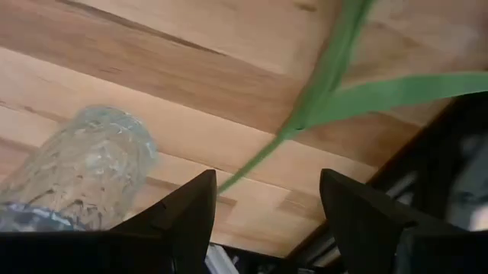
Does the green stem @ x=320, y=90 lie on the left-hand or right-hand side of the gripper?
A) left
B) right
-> B)
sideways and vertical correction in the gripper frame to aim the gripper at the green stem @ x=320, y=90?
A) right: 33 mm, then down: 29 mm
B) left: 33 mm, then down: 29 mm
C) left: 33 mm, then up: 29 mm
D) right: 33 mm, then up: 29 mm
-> D)
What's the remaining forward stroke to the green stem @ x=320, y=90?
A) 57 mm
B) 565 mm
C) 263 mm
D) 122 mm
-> A)
